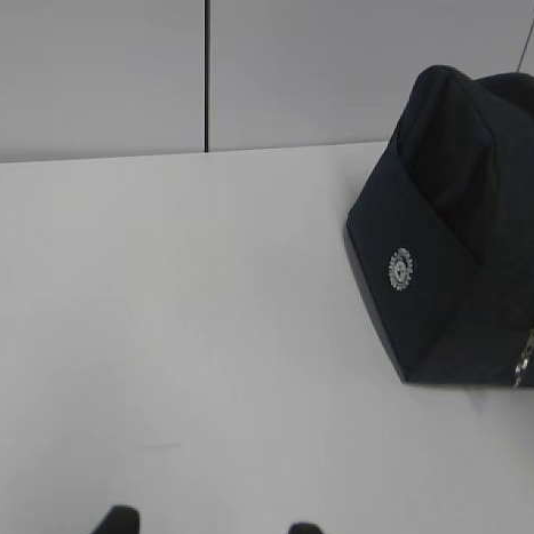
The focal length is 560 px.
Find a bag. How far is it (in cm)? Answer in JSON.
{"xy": [463, 264], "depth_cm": 36.8}
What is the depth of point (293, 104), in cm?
69.9
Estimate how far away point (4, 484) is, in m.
0.375
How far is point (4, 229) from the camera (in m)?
0.590
